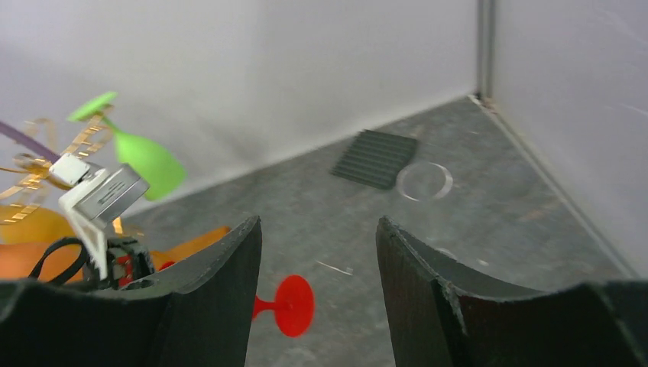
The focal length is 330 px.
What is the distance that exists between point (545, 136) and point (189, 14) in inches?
25.69

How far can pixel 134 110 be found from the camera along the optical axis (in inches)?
27.09

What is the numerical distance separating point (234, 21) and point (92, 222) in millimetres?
490

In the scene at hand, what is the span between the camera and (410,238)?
11.0cm

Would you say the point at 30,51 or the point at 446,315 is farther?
the point at 30,51

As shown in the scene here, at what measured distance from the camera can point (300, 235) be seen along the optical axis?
2.055 ft

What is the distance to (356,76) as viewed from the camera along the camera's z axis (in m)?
0.690

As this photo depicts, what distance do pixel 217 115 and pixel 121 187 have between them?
0.525 metres

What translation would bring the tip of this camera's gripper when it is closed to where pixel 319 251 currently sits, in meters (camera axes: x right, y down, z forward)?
(-0.004, 0.103, 0.439)

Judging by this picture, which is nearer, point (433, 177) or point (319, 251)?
point (433, 177)

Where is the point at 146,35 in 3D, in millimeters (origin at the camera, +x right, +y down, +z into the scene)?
(-316, -268, 588)

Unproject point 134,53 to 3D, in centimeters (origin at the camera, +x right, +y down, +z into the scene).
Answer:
(-34.7, -24.3, 60.6)

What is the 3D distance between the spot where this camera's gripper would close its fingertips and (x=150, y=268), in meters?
0.160

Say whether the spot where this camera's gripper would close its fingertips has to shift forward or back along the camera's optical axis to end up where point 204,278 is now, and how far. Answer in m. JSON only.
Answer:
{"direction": "back", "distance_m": 0.070}

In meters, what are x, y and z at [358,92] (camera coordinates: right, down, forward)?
(0.077, -0.199, 0.717)

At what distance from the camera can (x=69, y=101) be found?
656mm

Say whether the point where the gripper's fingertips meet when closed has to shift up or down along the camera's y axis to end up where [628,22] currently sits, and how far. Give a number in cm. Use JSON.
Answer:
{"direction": "up", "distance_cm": 18.8}

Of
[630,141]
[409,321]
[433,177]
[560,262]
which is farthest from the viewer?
[560,262]

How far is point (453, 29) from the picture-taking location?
25.23 inches

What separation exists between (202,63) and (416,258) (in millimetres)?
652

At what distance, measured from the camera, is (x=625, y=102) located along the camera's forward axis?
1.257 ft

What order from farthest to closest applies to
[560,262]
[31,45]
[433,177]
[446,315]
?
1. [31,45]
2. [560,262]
3. [433,177]
4. [446,315]

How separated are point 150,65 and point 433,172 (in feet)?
1.856

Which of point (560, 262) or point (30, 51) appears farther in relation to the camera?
point (30, 51)

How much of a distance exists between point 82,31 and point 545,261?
0.829 m

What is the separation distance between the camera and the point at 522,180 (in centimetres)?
54.7

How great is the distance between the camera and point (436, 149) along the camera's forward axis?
2.142 ft
